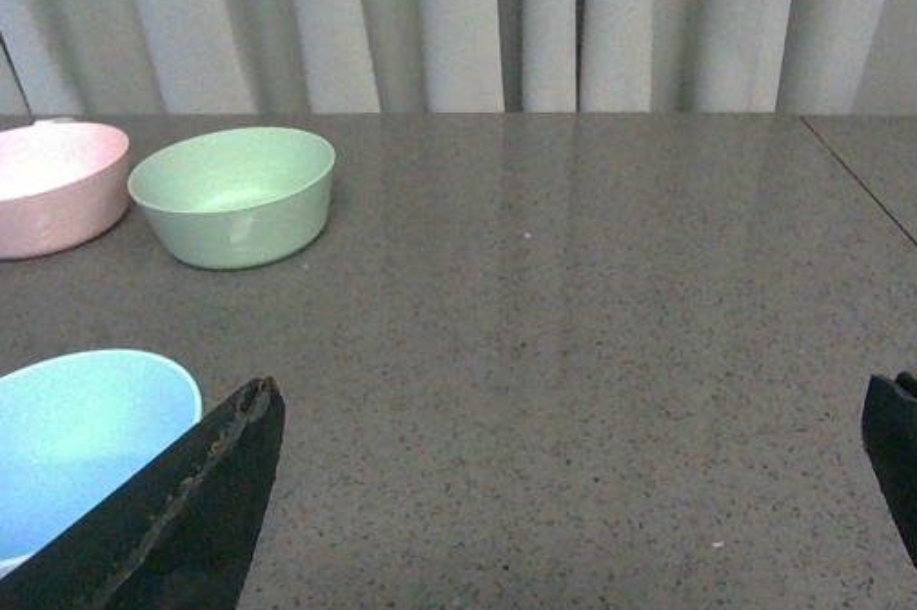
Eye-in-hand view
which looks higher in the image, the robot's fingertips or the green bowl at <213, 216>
the green bowl at <213, 216>
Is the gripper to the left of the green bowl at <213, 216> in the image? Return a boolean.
false
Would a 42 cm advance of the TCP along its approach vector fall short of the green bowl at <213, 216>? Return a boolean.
false
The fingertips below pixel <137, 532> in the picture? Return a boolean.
false
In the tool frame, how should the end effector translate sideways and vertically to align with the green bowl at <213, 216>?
15.8 cm left, 11.6 cm down
